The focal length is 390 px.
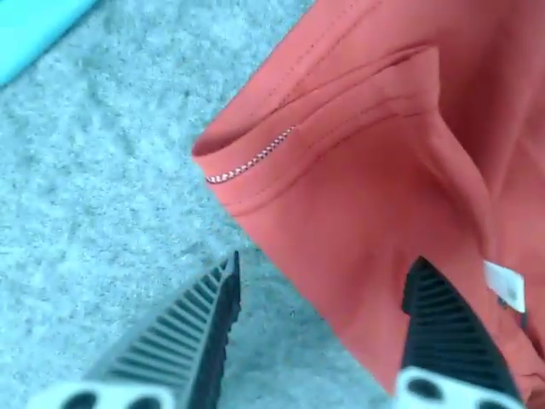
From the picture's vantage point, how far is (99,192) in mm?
172

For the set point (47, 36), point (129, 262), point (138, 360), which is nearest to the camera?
point (138, 360)

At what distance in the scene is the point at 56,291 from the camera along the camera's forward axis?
0.668 feet

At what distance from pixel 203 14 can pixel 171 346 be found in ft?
0.364

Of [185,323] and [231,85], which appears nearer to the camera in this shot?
[185,323]

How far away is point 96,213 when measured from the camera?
178 mm

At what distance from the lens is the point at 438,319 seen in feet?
0.325

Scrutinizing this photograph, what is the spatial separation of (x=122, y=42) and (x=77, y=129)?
41 mm

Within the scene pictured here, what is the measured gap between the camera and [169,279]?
7.56 inches

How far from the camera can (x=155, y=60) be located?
0.145m

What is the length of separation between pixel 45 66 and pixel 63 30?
0.70 inches

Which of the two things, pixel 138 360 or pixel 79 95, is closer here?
pixel 138 360

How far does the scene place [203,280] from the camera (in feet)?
0.384

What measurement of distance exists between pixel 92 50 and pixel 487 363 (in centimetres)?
15.6

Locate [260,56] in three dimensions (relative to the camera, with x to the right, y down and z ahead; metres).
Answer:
(-0.002, -0.054, 0.144)

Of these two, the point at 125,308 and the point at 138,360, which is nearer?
the point at 138,360

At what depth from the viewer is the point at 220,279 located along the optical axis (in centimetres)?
11.8

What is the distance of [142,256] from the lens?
7.39 inches

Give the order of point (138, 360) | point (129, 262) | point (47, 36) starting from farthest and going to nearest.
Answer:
1. point (129, 262)
2. point (47, 36)
3. point (138, 360)

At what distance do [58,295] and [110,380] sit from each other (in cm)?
14.7

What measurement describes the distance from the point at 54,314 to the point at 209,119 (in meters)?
0.143

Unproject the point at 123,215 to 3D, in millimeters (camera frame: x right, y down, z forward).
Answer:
(-64, 6, 177)

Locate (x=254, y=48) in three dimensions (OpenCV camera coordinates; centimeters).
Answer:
(-0.4, -5.6, 14.3)
